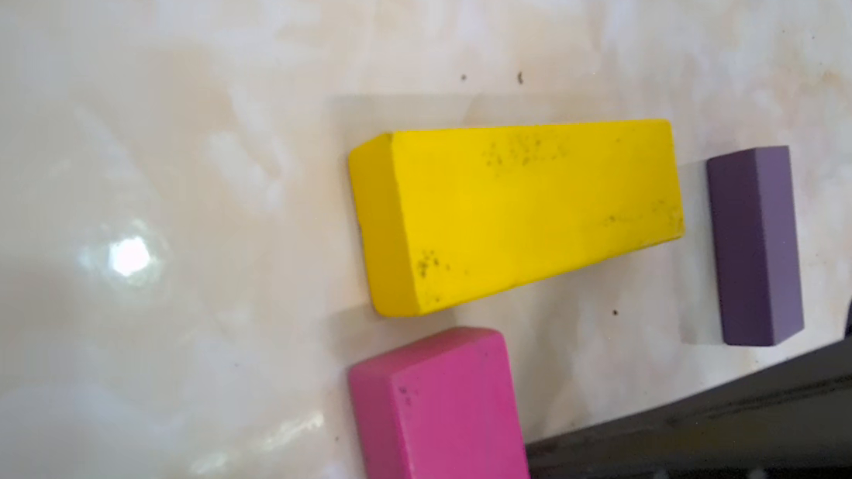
What's the end-to-end length of the purple block at (750, 180) (centimetres)?
6.0

Who is nearer to the camera, the short yellow block at (486, 210) or the purple block at (750, 180)?
short yellow block

Give your best guess for how wide the purple block at (750, 180) is. Give it in centimetres.
2.7

What's the as-the-crow-flies distance from the purple block at (750, 180) to the short yellow block at (486, 210) (centimetres)?
12.2

